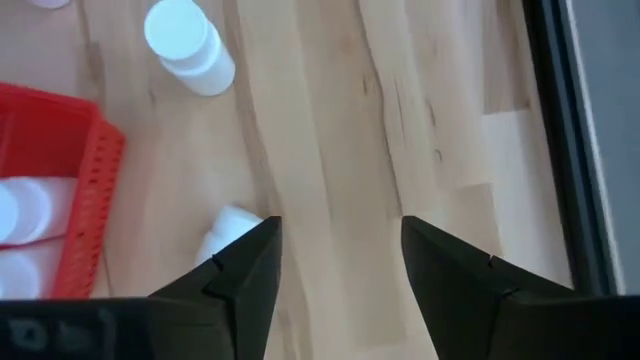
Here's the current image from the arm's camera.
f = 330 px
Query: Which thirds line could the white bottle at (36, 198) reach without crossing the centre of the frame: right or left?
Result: Left.
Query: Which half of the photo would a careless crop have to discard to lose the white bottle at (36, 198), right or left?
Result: Left.
